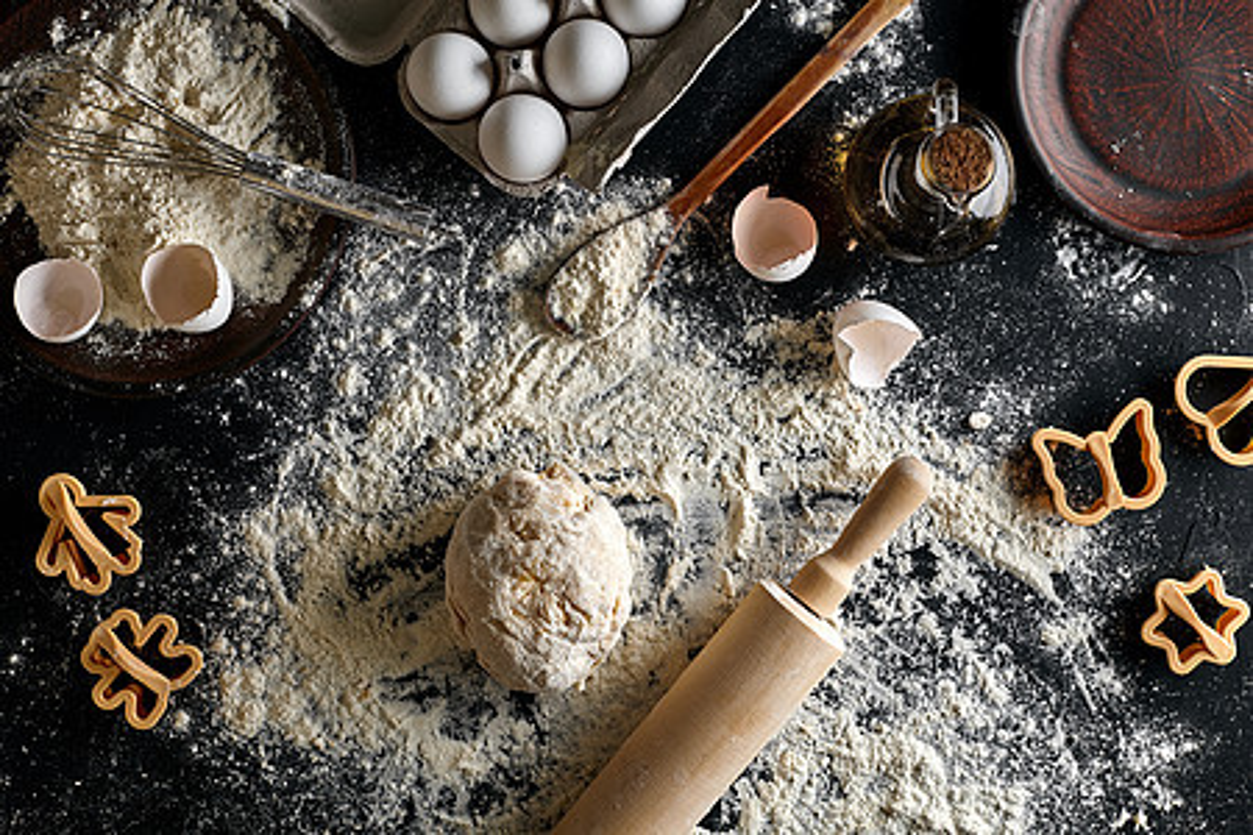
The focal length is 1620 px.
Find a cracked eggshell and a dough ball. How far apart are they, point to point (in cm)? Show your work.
Cracked eggshell: pixel (772, 237), depth ≈ 84.1 cm
Dough ball: pixel (538, 580), depth ≈ 78.4 cm
Offset across the image ≈ 20.8 cm
Depth offset = 84.1 − 78.4 = 5.7 cm
Straight-line distance = √(offset across the image² + depth offset²) = √(20.8² + 5.7²) = 21.6 cm
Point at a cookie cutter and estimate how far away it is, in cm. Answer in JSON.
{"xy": [1106, 466], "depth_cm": 82.8}
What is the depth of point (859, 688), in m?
0.841
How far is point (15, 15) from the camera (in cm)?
81.4
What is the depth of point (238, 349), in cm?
81.7
